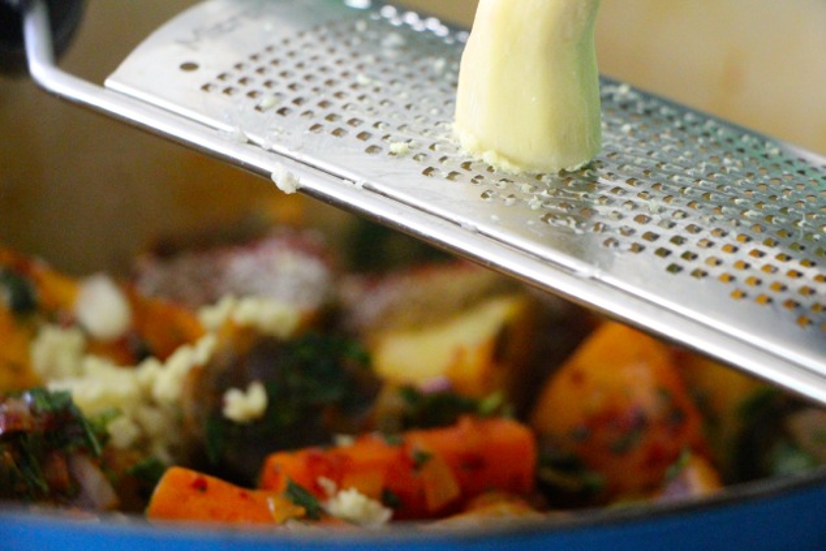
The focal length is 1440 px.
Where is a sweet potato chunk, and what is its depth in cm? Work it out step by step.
Location: (620, 410)
Edges: (580, 347), (663, 478)
Span in pixels = sqrt((663 - 580)^2 + (478 - 347)^2) = 155 px
Actual span: about 3.6 cm
Depth = focal length * actual span / span in pixels = 1440 * 3.6 / 155 = 33.4 cm
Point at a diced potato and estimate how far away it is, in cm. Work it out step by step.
Location: (460, 348)
Edges: (374, 365), (528, 334)
Span in pixels = sqrt((528 - 374)^2 + (365 - 334)^2) = 157 px
Actual span: about 3.8 cm
Depth = focal length * actual span / span in pixels = 1440 * 3.8 / 157 = 34.9 cm
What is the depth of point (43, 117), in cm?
38.2
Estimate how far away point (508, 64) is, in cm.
26.2
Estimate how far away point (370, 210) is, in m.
0.258
